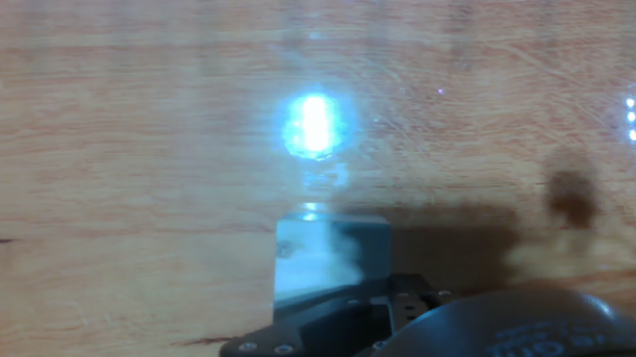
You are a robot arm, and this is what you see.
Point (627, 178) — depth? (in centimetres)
24.9 cm
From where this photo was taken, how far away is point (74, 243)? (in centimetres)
25.7 cm
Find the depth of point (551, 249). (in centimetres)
25.0 cm
